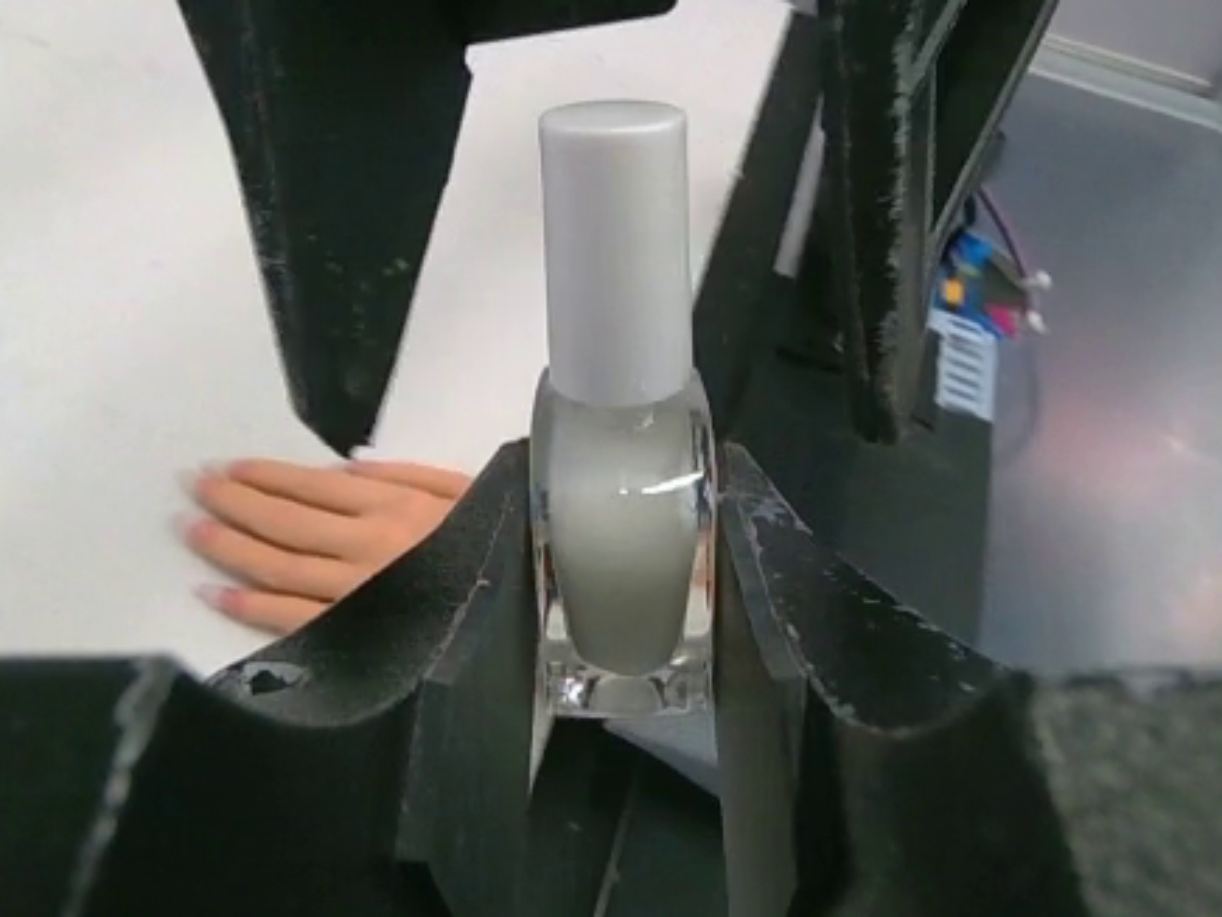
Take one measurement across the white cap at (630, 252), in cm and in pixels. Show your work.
Actual size ≈ 1.5 cm
Opposite edges: (544, 256), (687, 250)
Apparent size = √((687 - 544)² + (256 - 250)²) = 143 px
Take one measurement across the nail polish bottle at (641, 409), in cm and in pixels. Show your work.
Actual size ≈ 2.0 cm
Opposite edges: (536, 409), (707, 409)
Apparent size = 707 - 536 = 171 px
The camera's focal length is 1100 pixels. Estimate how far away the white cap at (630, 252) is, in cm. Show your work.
Distance = focal length · actual size / apparent size = 1100 · 1.5 / 143 = 11.5 cm
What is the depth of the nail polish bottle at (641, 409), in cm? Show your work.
Distance = focal length · actual size / apparent size = 1100 · 2.0 / 171 = 12.9 cm
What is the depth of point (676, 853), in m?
0.401
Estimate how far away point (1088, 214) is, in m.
0.700
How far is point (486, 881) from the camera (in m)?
0.087
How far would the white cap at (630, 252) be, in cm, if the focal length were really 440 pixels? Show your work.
Distance = focal length · actual size / apparent size = 440 · 1.5 / 143 = 4.6 cm
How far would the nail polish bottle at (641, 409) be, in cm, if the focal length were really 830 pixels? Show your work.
Distance = focal length · actual size / apparent size = 830 · 2.0 / 171 = 9.7 cm
